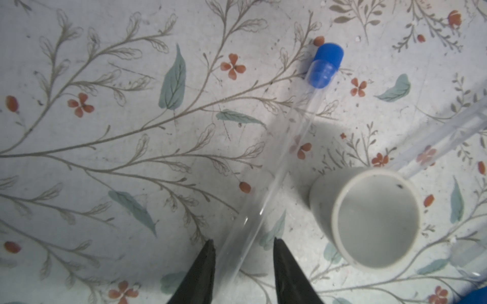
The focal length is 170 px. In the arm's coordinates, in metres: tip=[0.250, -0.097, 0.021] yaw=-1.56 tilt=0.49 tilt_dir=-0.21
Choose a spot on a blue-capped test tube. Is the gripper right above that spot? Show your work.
Blue-capped test tube: at (292, 137)
Going straight down, the gripper lands at: (240, 240)
Error right in the picture ≈ 0.033 m
Error up in the picture ≈ 0.060 m
Picture right, in the arm's axes = (cos(yaw), sin(yaw)) = (cos(-1.56), sin(-1.56)) = (0.011, -1.000)
Picture up, in the arm's axes = (-sin(yaw), cos(yaw)) = (1.000, 0.011)
Move = error right × picture right + error up × picture up = 0.033 × (0.011, -1.000) + 0.060 × (1.000, 0.011) = (0.060, -0.032) m
Goal = tip + move = (0.250, -0.097) + (0.060, -0.032) = (0.310, -0.129) m
Distance to move = √(0.060² + (-0.032)²) = 0.068 m
Lined up (within 0.02 m)? 0.068 ≥ 0.02, so no
